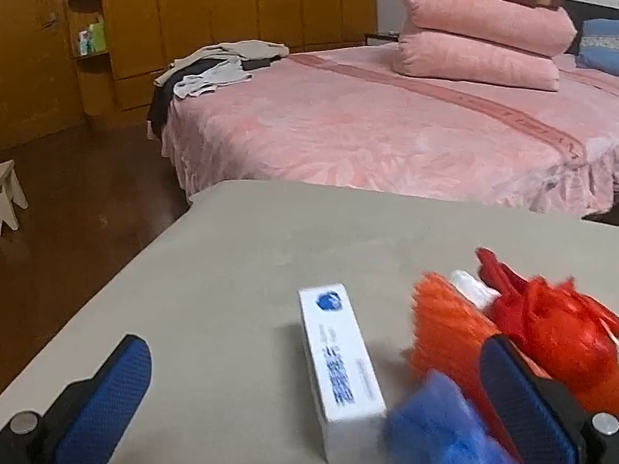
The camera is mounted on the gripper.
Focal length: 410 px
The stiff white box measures 0.033m across.
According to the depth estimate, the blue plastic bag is 0.173m from the camera.
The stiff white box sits 0.185m from the camera.
